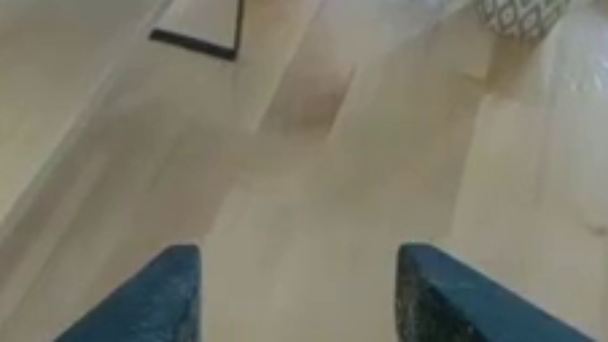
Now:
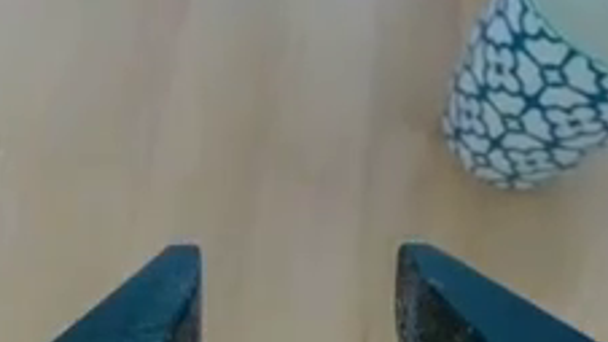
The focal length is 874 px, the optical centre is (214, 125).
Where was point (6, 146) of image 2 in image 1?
out of view
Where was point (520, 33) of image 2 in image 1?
out of view
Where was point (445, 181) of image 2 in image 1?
out of view
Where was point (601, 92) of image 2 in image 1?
out of view
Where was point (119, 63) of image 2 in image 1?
[377, 333]
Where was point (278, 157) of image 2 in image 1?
out of view
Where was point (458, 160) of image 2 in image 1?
out of view
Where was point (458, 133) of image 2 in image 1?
out of view
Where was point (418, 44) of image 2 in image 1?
out of view
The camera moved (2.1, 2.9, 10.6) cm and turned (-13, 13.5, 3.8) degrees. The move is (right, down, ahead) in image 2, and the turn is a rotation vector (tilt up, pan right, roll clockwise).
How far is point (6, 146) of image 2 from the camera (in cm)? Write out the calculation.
Same point in image 1: out of view, so can't triangulate
Depth ≈ 37.4 cm
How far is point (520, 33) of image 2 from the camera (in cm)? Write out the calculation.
Same point in image 1: out of view, so can't triangulate
Depth ≈ 34.0 cm
